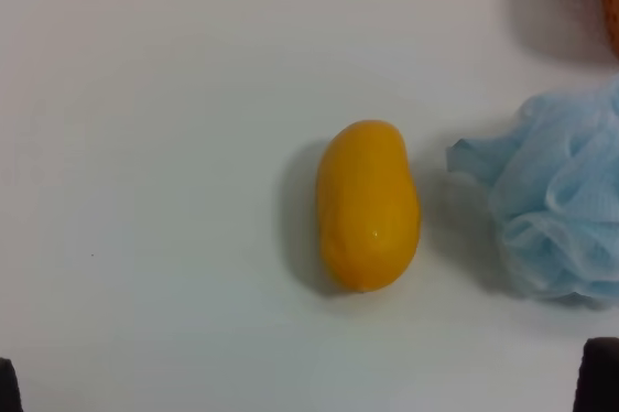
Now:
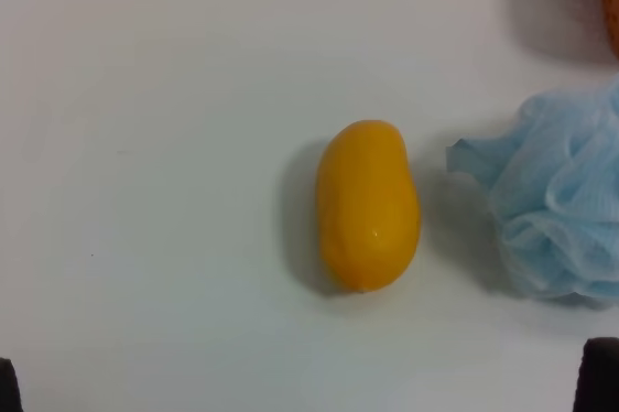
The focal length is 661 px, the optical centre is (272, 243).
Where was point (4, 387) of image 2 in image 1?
on the gripper
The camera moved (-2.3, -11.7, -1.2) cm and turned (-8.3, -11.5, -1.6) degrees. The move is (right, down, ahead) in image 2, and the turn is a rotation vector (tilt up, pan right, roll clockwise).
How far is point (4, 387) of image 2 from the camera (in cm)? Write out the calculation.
Same point in image 1: it moves with the camera, so can't triangulate
Depth ≈ 11.3 cm
